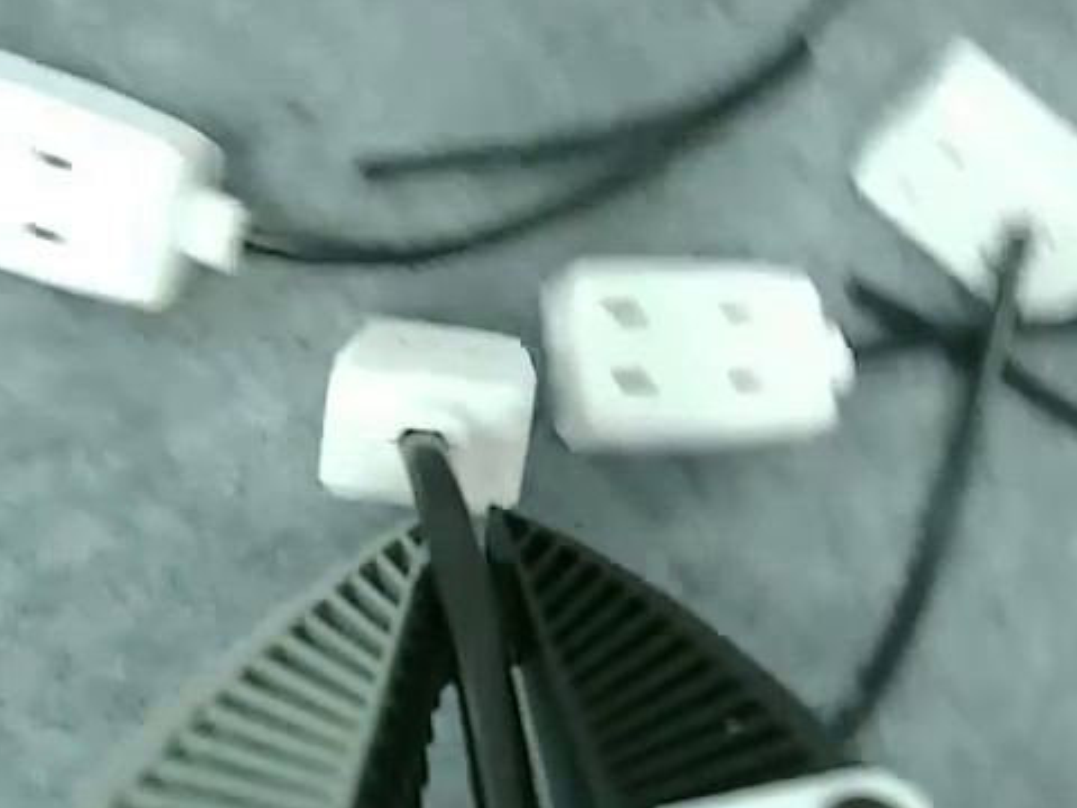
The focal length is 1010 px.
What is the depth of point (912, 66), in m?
0.226
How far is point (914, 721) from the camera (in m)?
0.194
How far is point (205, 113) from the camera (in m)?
0.189
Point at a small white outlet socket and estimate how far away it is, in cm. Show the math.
Position in the image: (456, 382)
Endpoints: (326, 402), (531, 428)
Size in pixels = √((531 − 326)² + (428 − 402)²) = 207 px
Actual size ≈ 3.2 cm
Distance = focal length × actual size ÷ size in pixels = 1010 × 3.2 ÷ 207 = 15.6 cm
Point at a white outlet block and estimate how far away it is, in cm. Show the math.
Position in the image: (3, 162)
Endpoints: (7, 270), (71, 78)
Size in pixels = √((71 − 7)² + (270 − 78)²) = 202 px
Actual size ≈ 3.2 cm
Distance = focal length × actual size ÷ size in pixels = 1010 × 3.2 ÷ 202 = 16.0 cm
